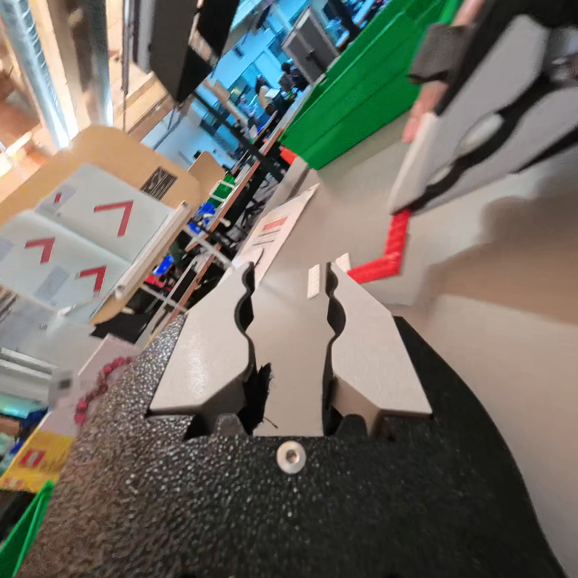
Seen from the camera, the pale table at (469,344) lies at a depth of 5.5 in.
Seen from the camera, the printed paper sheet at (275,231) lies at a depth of 20.4 in.
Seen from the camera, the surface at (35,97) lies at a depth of 100.2 in.
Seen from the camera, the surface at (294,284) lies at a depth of 13.0 in.
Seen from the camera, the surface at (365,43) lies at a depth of 18.5 in.
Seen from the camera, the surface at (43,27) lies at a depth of 91.6 in.
